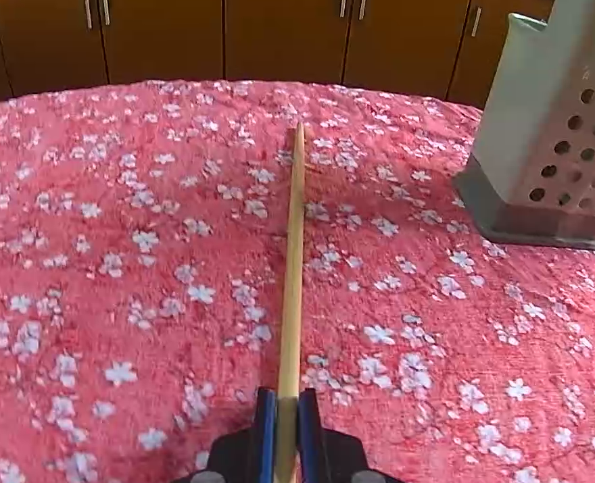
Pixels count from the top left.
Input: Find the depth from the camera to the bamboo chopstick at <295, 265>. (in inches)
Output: Seen from the camera, the bamboo chopstick at <295, 265> lies at a depth of 6.3 inches.
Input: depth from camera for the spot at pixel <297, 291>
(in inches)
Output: The depth of the spot at pixel <297, 291> is 6.0 inches.
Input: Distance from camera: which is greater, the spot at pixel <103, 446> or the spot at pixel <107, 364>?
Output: From the camera's viewpoint, the farther of the spot at pixel <103, 446> and the spot at pixel <107, 364> is the spot at pixel <107, 364>.
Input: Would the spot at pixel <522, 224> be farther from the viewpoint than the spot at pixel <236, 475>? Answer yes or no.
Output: yes
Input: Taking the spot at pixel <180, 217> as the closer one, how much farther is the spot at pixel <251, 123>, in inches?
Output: The extra depth of the spot at pixel <251, 123> over the spot at pixel <180, 217> is 2.6 inches.
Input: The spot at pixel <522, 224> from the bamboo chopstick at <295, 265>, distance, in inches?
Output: The segment joining the spot at pixel <522, 224> and the bamboo chopstick at <295, 265> has a length of 4.7 inches.
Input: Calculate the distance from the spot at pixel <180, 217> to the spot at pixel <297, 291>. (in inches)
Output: Taking depth into account, the spot at pixel <180, 217> and the spot at pixel <297, 291> are 2.7 inches apart.
